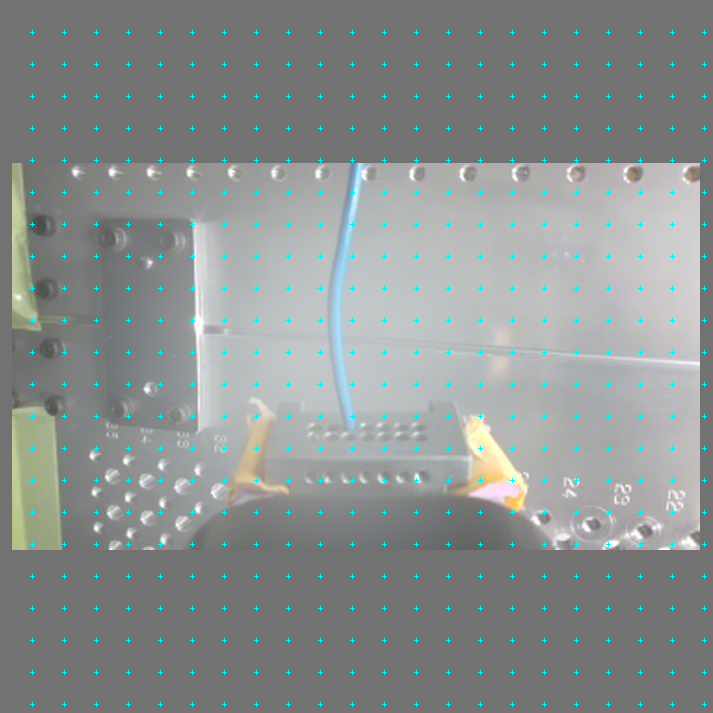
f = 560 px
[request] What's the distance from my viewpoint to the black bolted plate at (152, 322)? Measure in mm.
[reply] ~264 millimetres
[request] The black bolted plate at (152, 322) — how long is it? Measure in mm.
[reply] ~98 millimetres
